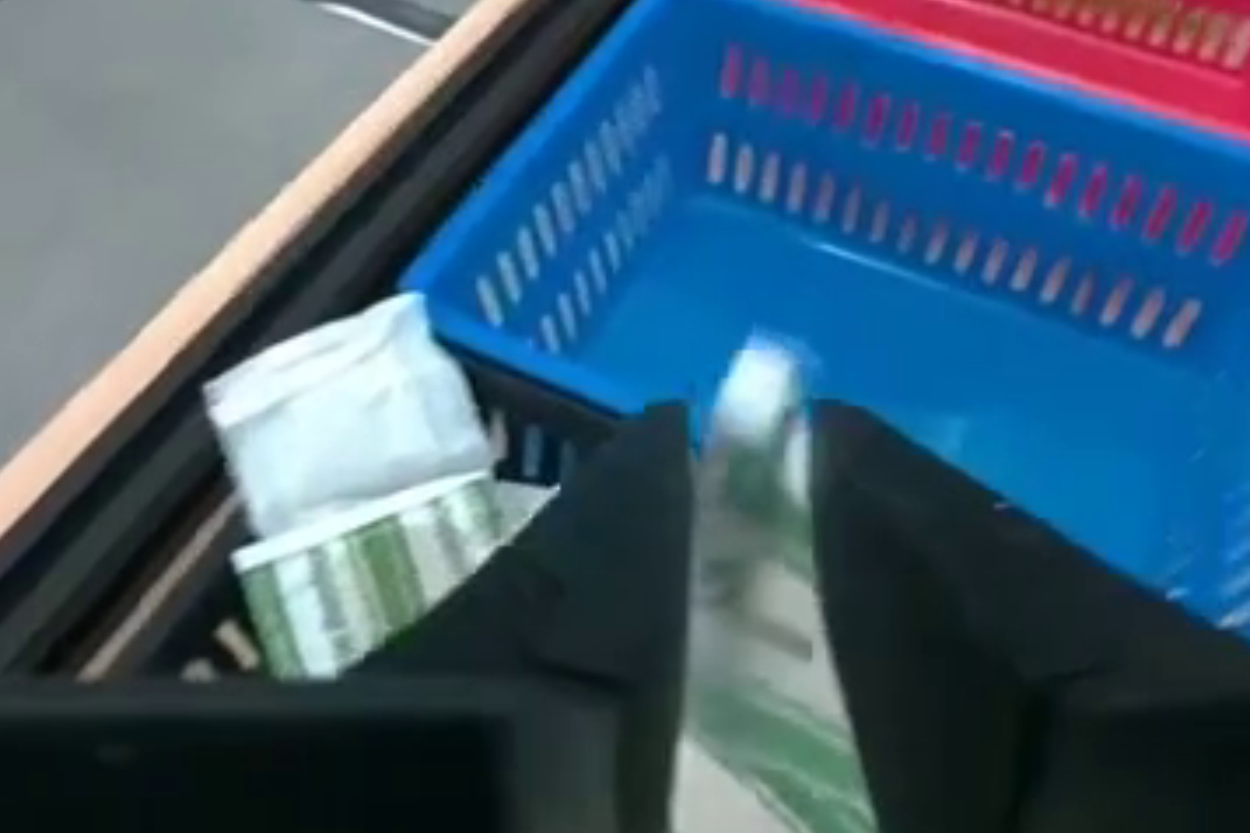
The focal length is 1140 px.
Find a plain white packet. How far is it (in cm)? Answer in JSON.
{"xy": [344, 414], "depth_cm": 17.3}
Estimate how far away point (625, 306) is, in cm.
26.1
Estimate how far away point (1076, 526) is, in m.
0.23
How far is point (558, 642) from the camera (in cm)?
6.2
